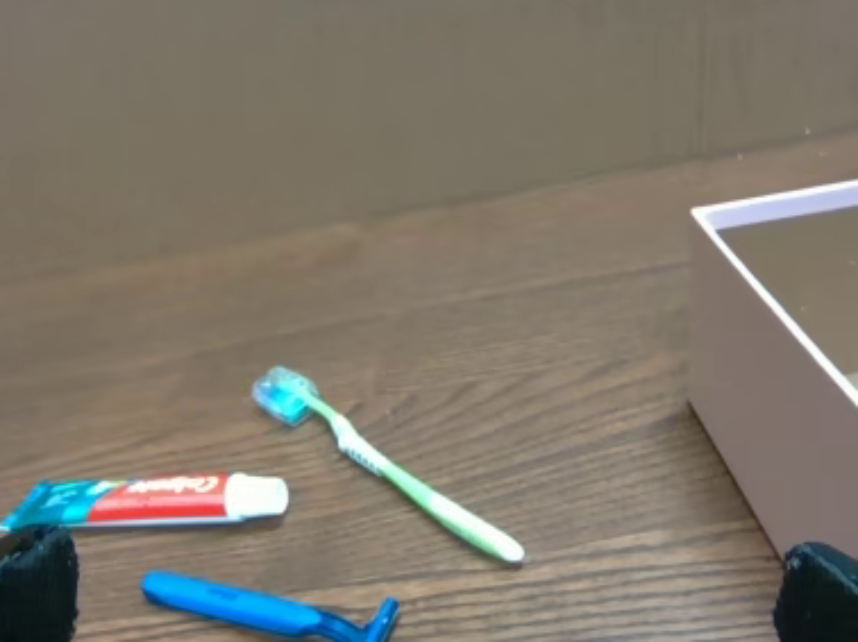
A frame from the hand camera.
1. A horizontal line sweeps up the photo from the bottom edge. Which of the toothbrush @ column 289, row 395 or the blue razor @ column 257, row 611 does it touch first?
the blue razor
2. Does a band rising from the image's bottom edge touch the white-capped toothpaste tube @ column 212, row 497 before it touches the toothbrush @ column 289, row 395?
yes
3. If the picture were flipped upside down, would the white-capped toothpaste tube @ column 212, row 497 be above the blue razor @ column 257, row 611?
no
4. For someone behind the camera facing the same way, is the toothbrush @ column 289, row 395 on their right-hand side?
no
